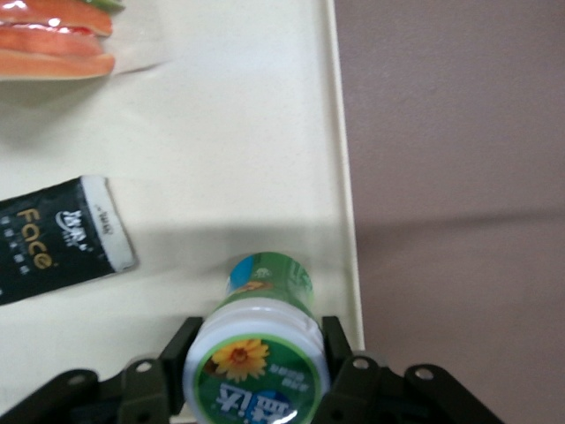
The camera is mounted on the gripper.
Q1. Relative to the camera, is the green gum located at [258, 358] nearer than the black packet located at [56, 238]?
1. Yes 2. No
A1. 1. Yes

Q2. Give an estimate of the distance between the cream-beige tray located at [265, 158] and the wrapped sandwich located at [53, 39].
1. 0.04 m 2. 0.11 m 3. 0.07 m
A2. 2. 0.11 m

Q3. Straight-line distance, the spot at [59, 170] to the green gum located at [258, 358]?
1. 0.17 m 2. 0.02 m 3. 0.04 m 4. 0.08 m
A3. 1. 0.17 m

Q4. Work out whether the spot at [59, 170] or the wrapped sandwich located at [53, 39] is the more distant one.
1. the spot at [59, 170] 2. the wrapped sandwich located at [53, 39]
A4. 1. the spot at [59, 170]

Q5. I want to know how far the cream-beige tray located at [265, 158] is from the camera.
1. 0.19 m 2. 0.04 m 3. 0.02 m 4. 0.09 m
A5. 1. 0.19 m

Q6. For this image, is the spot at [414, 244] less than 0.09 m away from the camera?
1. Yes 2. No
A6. 2. No

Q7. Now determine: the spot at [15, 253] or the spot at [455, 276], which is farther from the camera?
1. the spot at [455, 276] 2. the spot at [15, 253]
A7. 1. the spot at [455, 276]

